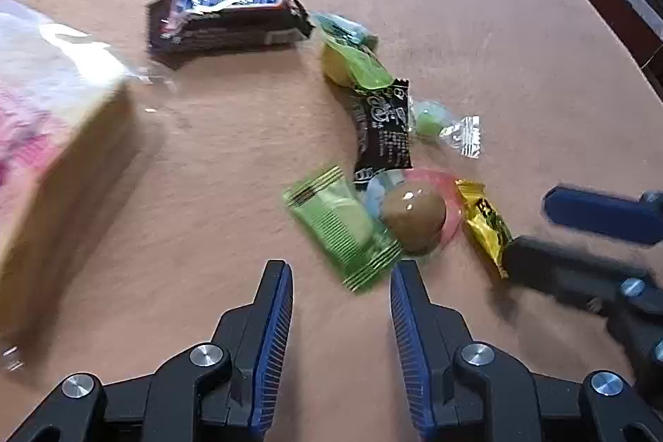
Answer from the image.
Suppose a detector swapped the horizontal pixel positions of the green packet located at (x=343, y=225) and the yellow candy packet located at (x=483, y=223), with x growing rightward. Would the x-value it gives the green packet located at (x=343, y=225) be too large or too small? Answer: too large
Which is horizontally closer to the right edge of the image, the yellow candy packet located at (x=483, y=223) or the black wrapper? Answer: the yellow candy packet
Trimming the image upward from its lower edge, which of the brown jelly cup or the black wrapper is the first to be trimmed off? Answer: the brown jelly cup
